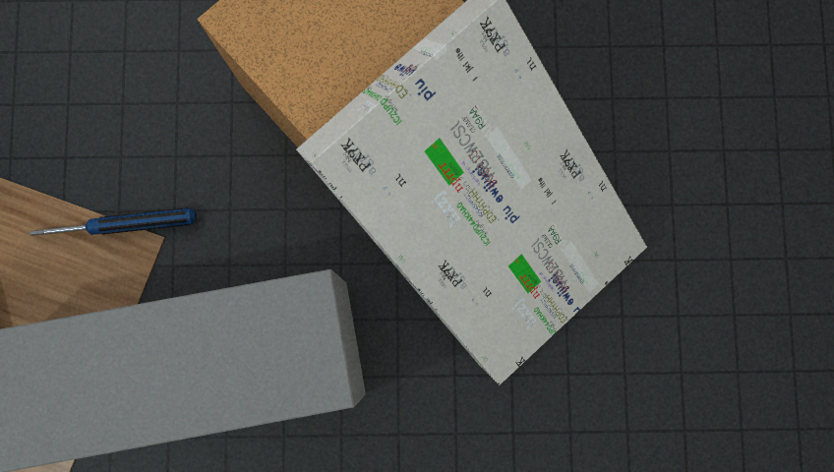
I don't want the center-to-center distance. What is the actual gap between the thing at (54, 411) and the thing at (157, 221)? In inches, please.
2.3
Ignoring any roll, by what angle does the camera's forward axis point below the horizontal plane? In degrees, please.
83
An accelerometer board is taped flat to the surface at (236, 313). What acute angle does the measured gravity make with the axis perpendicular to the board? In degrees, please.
0
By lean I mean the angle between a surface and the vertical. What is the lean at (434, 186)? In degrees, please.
52
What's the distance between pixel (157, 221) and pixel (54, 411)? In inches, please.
6.1
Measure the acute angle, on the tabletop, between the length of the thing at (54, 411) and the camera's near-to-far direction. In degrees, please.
77
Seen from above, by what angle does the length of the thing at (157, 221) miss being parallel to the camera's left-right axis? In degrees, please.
6
